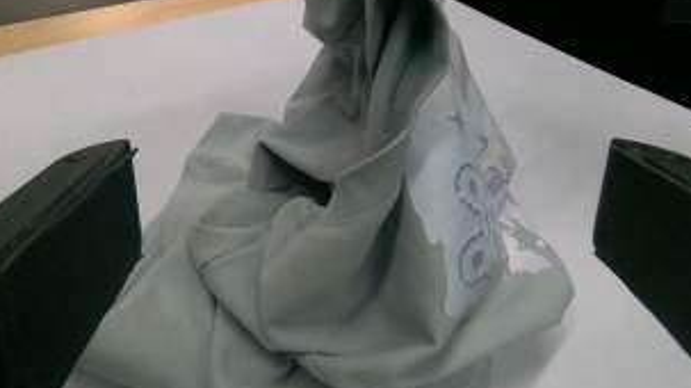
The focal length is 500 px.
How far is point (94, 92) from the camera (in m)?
0.385
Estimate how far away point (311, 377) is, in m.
0.229
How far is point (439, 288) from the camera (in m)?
0.196
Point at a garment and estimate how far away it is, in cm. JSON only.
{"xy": [345, 268], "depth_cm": 20.0}
